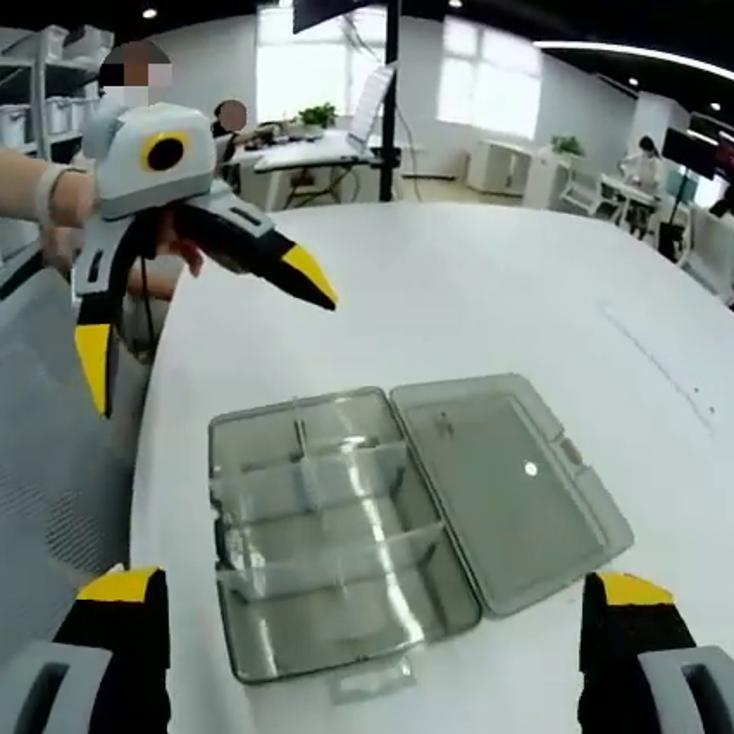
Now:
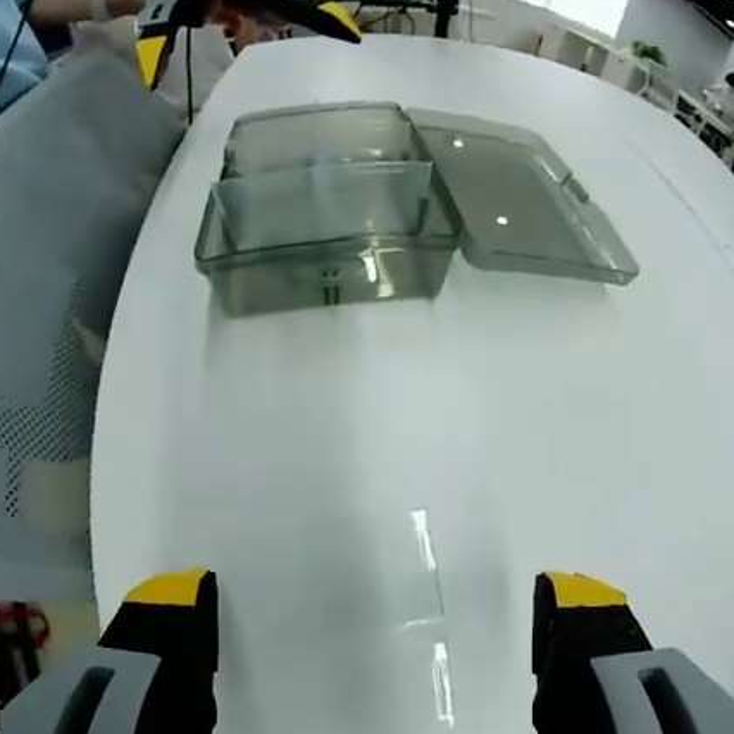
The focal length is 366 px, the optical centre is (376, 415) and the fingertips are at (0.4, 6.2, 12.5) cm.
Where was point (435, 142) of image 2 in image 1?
[423, 430]
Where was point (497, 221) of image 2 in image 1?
[501, 540]
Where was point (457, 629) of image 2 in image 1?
out of view
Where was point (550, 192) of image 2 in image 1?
[543, 450]
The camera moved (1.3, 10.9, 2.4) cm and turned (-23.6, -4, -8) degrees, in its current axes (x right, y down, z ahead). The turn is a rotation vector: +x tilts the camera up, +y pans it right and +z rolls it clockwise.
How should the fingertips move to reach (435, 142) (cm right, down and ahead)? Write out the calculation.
Same point in image 1: (423, 430)
Lens distortion: too large to triangulate
Estimated depth ≈ 20.1 cm
Right of the camera ≈ 4.1 cm
Down from the camera ≈ -19.1 cm
Offset = (right, down, depth) - fingertips = (4.1, -19.1, 20.1) - (0.4, 6.2, 12.5) = (3.7, -25.3, 7.6) cm
Between the fingers? no
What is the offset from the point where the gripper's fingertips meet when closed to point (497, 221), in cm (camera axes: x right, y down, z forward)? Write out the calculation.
Same point in image 1: (501, 540)
Lens distortion: too large to triangulate
Estimated depth ≈ 17.6 cm
Right of the camera ≈ 6.8 cm
Down from the camera ≈ -10.9 cm
Offset = (right, down, depth) - fingertips = (6.8, -10.9, 17.6) - (0.4, 6.2, 12.5) = (6.4, -17.1, 5.1) cm
Between the fingers? no
